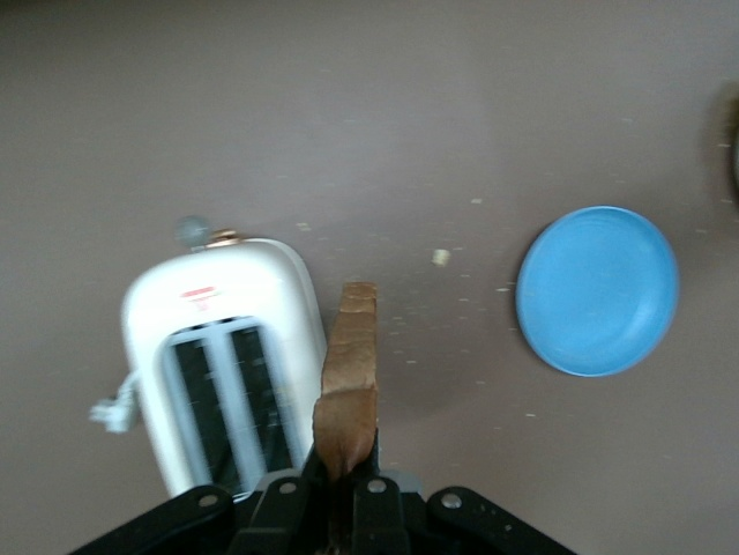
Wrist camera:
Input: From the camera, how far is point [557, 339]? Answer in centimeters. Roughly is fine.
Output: 53 centimeters.
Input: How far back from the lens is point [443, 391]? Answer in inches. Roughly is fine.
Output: 21 inches.
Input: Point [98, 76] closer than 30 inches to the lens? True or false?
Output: True.
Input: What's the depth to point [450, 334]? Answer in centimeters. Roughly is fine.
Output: 52 centimeters.
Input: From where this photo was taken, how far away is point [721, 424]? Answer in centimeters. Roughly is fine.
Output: 58 centimeters.
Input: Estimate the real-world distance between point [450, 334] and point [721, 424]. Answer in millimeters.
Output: 394 millimeters.
